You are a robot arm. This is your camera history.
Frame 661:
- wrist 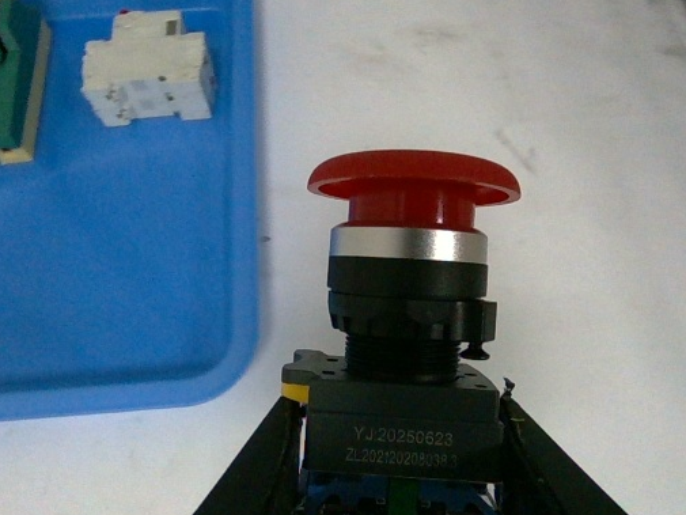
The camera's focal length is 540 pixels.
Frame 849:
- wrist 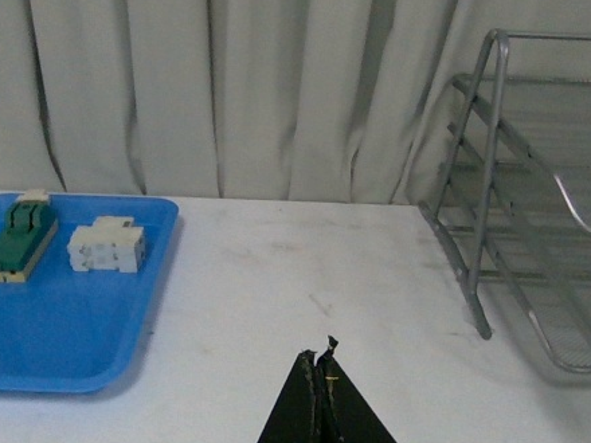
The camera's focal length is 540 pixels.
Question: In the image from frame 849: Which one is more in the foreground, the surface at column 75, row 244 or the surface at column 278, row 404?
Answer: surface at column 278, row 404

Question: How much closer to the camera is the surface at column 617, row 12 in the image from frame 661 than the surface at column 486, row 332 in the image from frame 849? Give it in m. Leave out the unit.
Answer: 0.102

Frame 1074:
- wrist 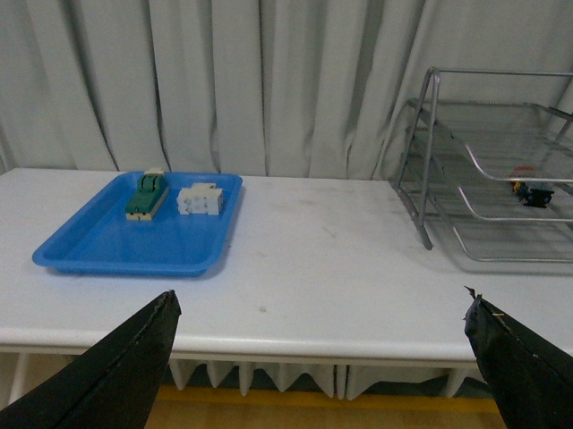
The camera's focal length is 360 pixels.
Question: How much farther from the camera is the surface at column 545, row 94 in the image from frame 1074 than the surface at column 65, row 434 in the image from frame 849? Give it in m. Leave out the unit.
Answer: 0.259

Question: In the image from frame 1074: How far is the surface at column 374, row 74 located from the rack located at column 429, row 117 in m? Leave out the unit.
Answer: 0.154

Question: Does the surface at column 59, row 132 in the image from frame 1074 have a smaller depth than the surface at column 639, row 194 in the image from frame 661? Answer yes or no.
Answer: No.

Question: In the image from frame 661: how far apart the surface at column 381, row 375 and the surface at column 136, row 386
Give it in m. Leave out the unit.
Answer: 0.217

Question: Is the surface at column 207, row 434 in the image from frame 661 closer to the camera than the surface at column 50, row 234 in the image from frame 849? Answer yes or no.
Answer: Yes.

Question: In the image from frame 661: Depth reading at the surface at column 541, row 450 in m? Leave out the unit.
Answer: 0.080

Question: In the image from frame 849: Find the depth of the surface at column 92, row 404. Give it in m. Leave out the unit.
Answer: 0.423

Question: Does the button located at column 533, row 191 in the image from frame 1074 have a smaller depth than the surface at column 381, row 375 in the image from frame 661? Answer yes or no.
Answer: No.

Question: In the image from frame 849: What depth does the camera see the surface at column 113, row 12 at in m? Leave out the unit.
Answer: 0.596

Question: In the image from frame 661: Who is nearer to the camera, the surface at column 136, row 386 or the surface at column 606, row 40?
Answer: surface at column 136, row 386

